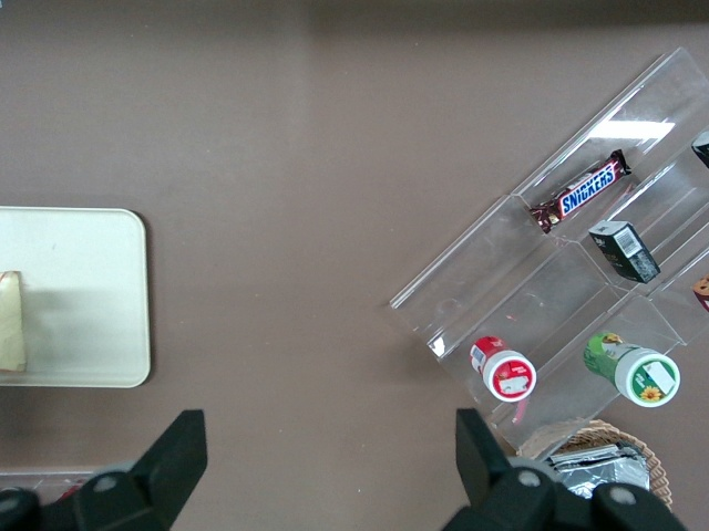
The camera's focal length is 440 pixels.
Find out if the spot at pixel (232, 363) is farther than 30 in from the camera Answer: no
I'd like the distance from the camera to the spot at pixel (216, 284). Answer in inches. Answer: 24.5 in
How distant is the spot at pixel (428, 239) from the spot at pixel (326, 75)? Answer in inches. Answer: 10.2 in
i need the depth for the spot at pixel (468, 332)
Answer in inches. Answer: 24.4 in
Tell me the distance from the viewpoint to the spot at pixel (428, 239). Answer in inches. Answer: 24.2 in
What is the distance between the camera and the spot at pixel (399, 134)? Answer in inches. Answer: 23.5 in
